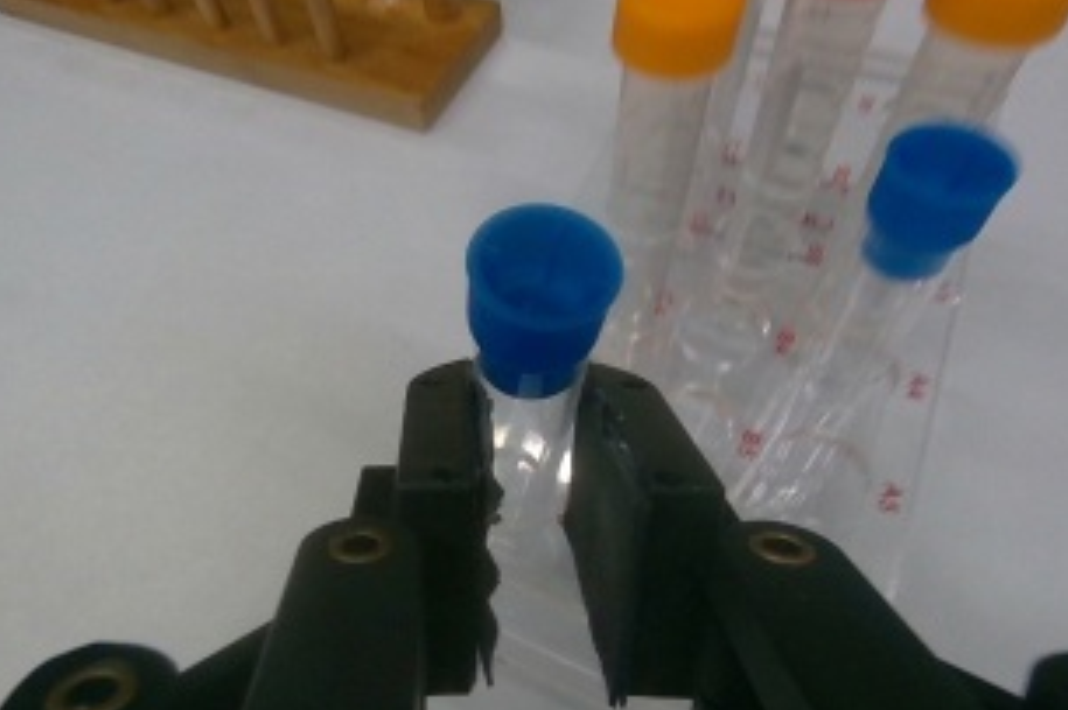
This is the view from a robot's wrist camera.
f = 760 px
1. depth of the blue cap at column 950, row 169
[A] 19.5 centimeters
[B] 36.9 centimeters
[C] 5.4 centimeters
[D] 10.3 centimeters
[D]
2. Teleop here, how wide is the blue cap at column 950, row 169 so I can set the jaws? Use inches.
0.6 inches
